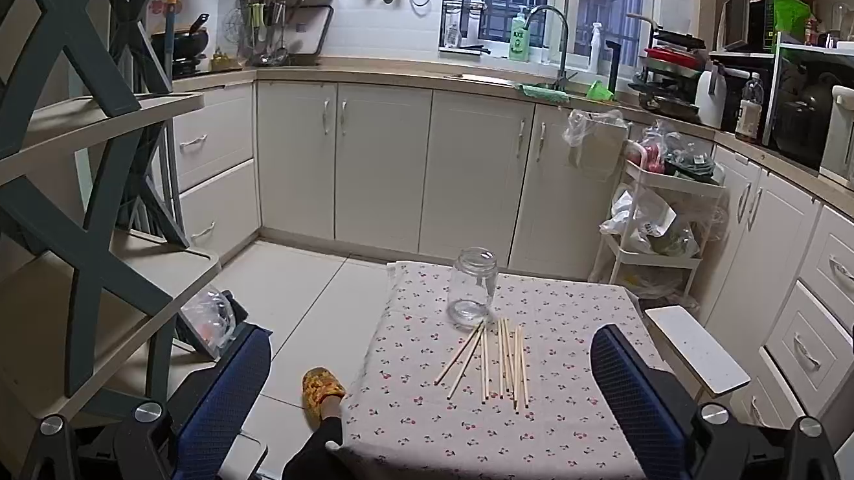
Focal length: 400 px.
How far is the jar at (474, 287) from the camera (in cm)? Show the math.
Real size ≈ 7.9 cm
Edges: (449, 283), (493, 291)
Apparent size = √((493 − 449)² + (291 − 283)²) = 45 px
Distance from the camera = focal length × real size ÷ apparent size = 400 × 7.9 ÷ 45 = 70.2 cm
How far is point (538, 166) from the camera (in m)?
1.43
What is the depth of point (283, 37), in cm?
179.2
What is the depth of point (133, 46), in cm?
29.1
